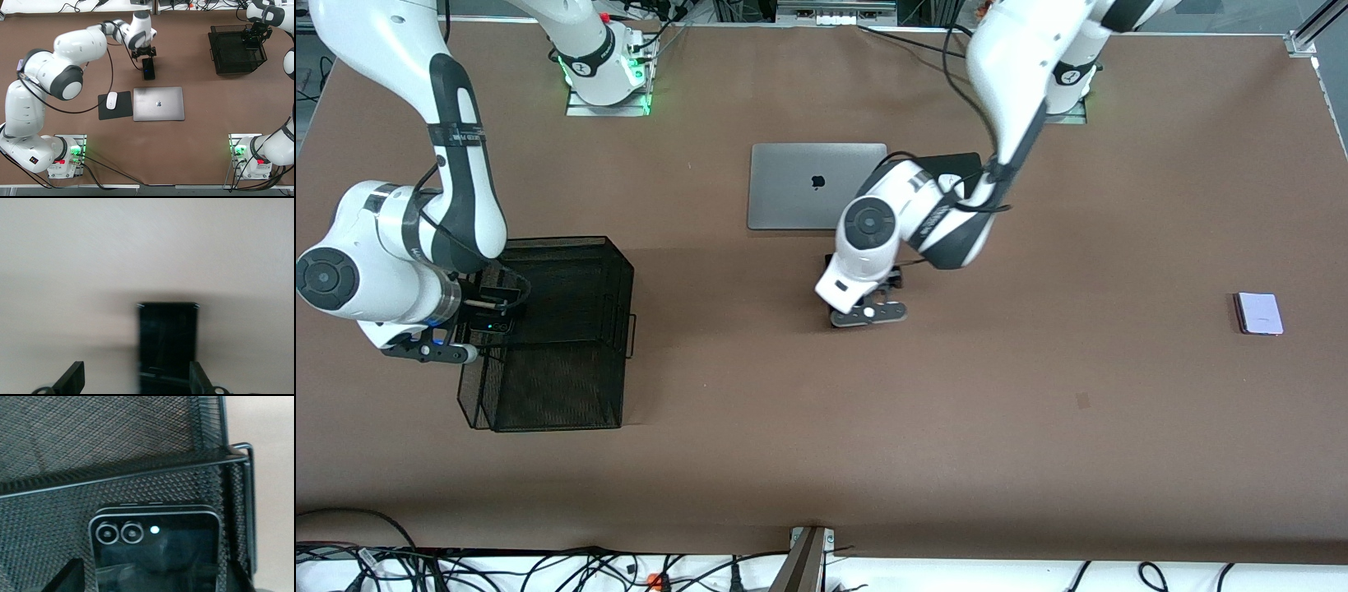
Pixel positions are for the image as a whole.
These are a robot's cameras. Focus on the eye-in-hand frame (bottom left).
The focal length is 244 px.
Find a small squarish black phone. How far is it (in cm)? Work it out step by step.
Pixel: (155, 567)
Edges: (97, 567), (218, 567)
Apparent size = 218 − 97 = 121 px
True size ≈ 6.9 cm
Depth = focal length × true size / apparent size = 244 × 6.9 / 121 = 13.9 cm
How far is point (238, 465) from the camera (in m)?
0.123
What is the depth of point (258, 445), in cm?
27.0
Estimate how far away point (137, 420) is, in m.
0.250
